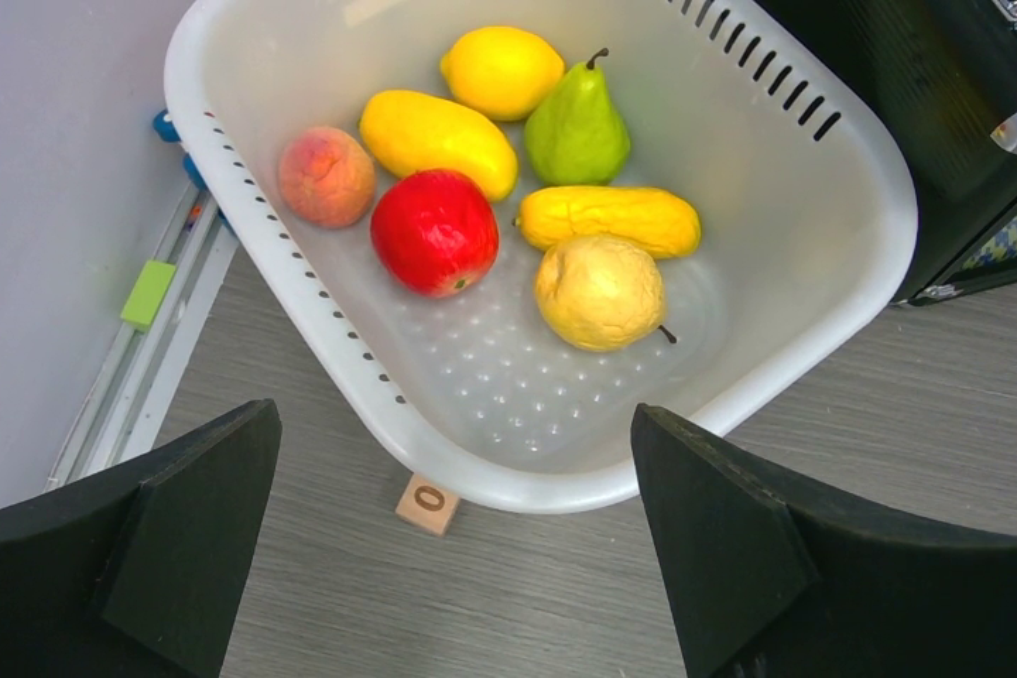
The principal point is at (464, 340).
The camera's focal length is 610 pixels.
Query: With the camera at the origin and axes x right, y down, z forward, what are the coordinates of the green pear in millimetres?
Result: [72, -135, 396]
